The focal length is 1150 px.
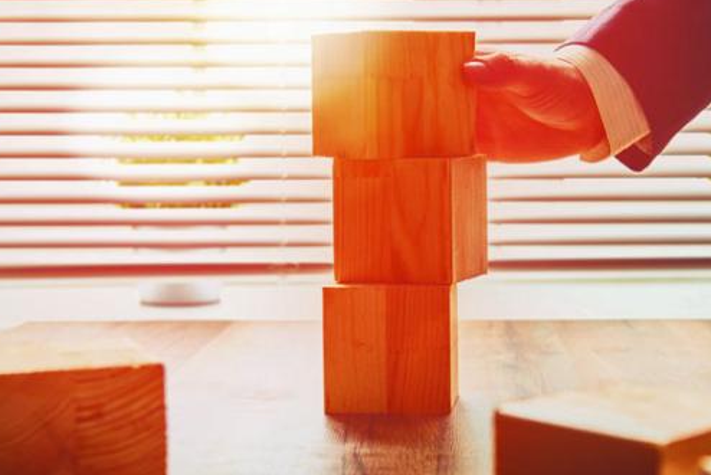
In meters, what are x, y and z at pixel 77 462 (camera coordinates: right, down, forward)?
(-0.20, 0.16, 0.83)

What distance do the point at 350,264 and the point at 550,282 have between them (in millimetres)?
1089

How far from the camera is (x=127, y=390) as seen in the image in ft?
2.76

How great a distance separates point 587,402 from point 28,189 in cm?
194

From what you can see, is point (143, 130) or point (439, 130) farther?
point (143, 130)

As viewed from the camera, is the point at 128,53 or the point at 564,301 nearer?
the point at 564,301

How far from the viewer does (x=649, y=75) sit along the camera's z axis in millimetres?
1433

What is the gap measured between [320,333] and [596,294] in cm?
65

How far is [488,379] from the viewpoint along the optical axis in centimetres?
140

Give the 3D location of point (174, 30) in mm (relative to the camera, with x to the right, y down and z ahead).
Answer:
(-373, -428, 2421)

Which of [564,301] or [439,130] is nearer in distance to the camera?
[439,130]

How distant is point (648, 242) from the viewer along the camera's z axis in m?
2.33

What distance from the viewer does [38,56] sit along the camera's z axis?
2.47 m

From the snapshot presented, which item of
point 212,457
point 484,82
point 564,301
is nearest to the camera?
point 212,457

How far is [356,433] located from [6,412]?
42 cm

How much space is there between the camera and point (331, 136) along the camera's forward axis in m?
1.29

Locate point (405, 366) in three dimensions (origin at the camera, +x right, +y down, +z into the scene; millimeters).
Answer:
(54, 138, 1240)

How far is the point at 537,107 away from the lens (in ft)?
4.54

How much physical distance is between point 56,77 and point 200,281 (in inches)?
24.1

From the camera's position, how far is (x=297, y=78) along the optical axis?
2.39 m

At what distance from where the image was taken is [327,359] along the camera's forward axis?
1255 millimetres

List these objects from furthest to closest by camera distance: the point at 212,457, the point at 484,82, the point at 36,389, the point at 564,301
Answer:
the point at 564,301 → the point at 484,82 → the point at 212,457 → the point at 36,389

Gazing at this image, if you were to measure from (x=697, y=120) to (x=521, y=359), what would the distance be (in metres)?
1.06
